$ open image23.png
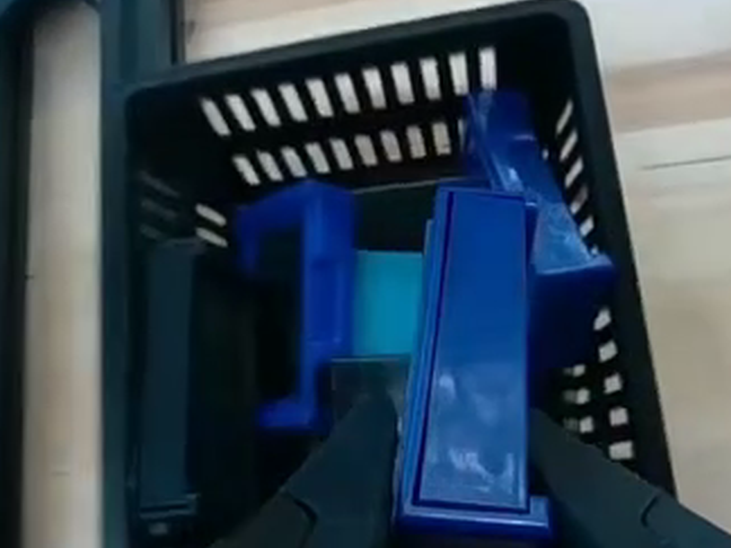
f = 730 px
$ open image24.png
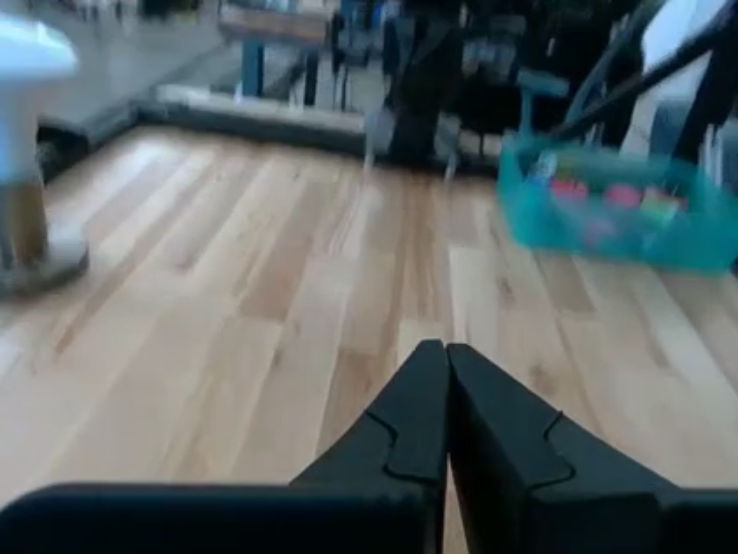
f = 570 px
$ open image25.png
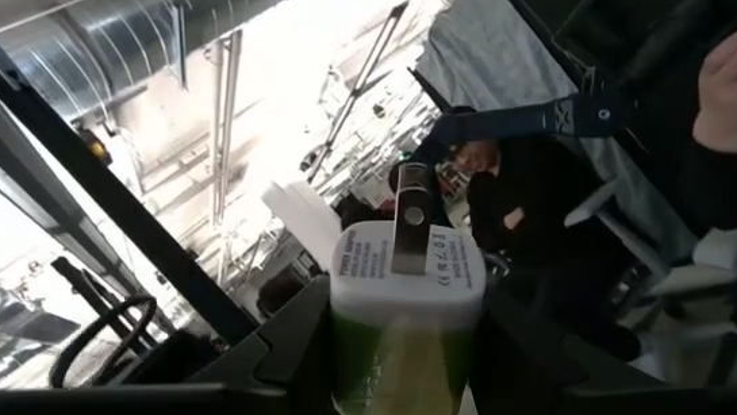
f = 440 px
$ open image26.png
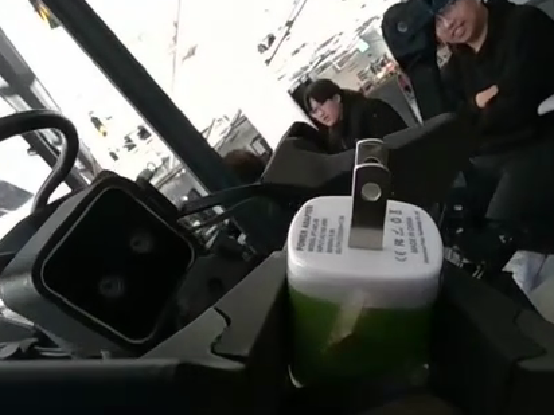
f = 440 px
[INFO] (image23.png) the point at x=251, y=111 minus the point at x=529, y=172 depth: 1.0 in.
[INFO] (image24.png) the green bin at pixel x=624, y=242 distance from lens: 22.8 in.
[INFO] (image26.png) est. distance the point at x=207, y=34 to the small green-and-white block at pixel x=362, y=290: 138.3 in.
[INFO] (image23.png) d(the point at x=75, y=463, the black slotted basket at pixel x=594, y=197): 6.4 in.
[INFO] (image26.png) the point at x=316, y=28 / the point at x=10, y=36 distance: 84.4 in.
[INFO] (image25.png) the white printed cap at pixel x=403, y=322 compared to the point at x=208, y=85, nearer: The white printed cap at pixel x=403, y=322.
